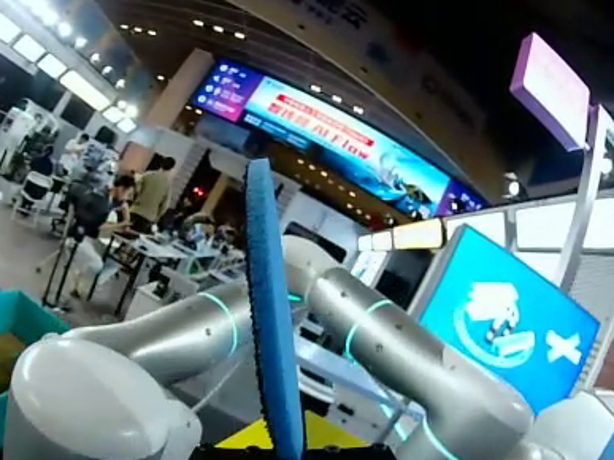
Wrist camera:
estimated 3D distance, the point at (216,88) to the point at (213,19) (feet)	5.8
the point at (213,19) z-depth (feet)	18.5
camera-nearest of the point at (570,321) and the point at (35,251)	point at (570,321)
range to the point at (216,88) (feet)	23.3
direct distance the point at (178,38)–the point at (248,92) (feet)	7.4
distance from camera to the point at (178,38) (feet)	21.5
the point at (248,92) distance from viewpoint (feet)	23.3
